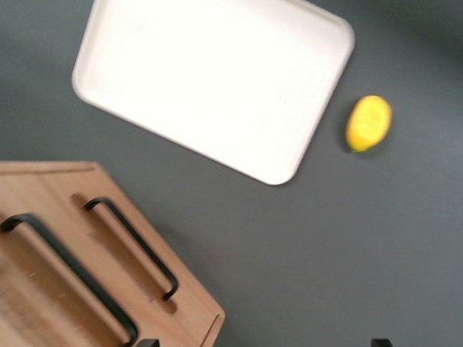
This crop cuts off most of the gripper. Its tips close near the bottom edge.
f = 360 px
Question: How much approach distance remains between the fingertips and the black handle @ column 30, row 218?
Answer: The black handle @ column 30, row 218: 18.1 centimeters.

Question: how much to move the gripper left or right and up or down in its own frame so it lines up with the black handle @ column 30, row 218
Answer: The in-plane displacement from the gripper axis to the black handle @ column 30, row 218 amounts to 22.9 centimeters left and 3.5 centimeters up.

